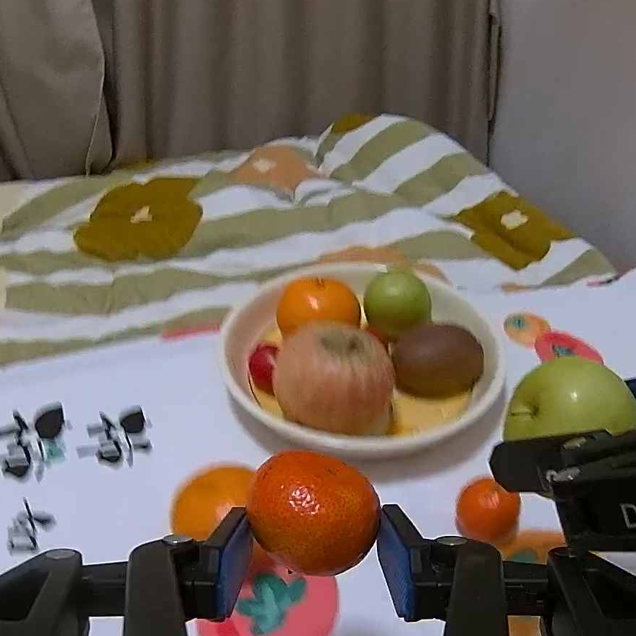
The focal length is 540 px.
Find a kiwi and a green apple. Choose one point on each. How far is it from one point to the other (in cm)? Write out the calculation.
Kiwi: at (437, 361), depth ≈ 34.8 cm
Green apple: at (569, 393), depth ≈ 17.2 cm
Difference in the image plane ≈ 2.4 cm
Depth difference = 34.8 − 17.2 = 17.6 cm
Total distance = √(difference in the image plane² + depth difference²) = √(2.4² + 17.6²) = 17.8 cm
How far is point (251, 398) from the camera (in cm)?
35.5
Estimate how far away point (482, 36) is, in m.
1.142
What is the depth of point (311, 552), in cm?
13.4
